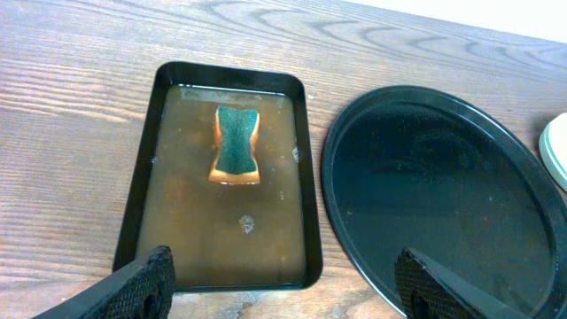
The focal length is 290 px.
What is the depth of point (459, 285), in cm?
6.8
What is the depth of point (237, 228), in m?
0.31
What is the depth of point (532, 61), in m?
0.62
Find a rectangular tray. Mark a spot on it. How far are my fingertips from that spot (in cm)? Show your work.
Where the fingertips would meet: at (283, 262), depth ≈ 9.5 cm
Rectangular tray: at (283, 283), depth ≈ 29.6 cm
Forward = object depth - fingertip depth = 29.6 - 9.5 = 20.1 cm
Right of the fingertips ≈ -0.1 cm
Down from the fingertips ≈ 9.4 cm
Distance = √(forward² + right² + down²) = √(20.1² + (-0.1)² + 9.4²) = 22.2 cm
